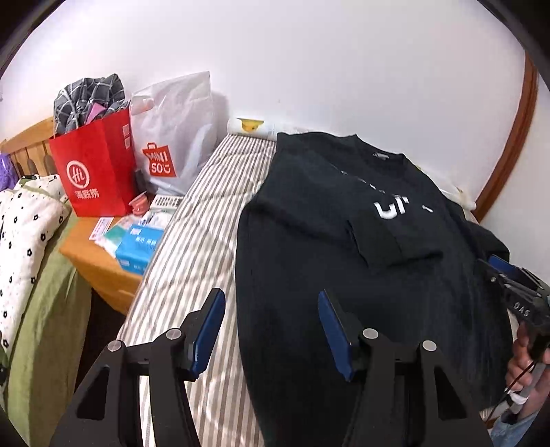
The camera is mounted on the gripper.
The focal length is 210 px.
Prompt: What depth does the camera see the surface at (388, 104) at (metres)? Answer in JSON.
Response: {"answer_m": 0.422}

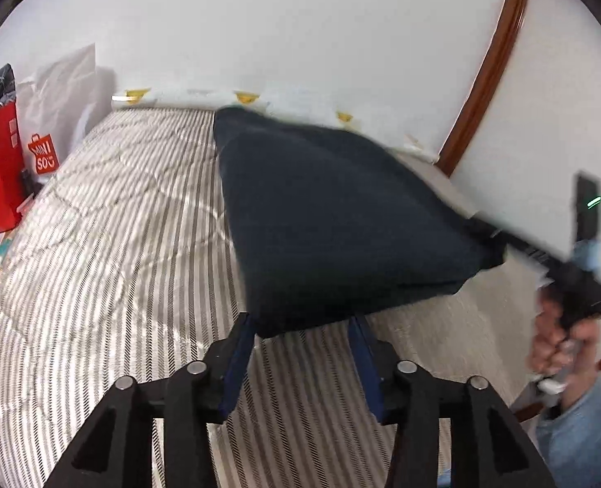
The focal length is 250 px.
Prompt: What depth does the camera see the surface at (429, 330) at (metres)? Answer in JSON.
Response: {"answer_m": 0.218}

